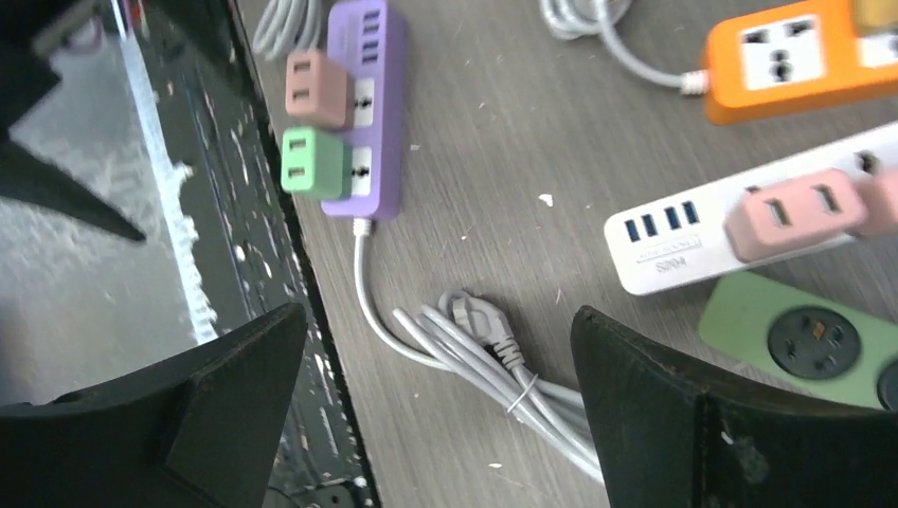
(1) Does aligning the hand with the pink plug at <800, 212> involve moving right?
Solution: yes
(2) Follow the gripper's pointing line: does it get within 4 cm of the green plug at <316, 153>?
Solution: no
(3) How far in front of the tool tip does the purple power strip sit along the tool axis, ignoring sideways offset? I need it in centimetres.
Solution: 25.5 cm
(4) What left-right shift would put the TCP in line with the purple power strip? I need it in centimetres.
Solution: 5.1 cm left
(5) How far must you still advance to be level with the green plug at <316, 153>? I need it in centimetres.
Solution: 15.1 cm
(6) Is the fingertip distance to the white adapter shorter than 7.4 cm?
Solution: no
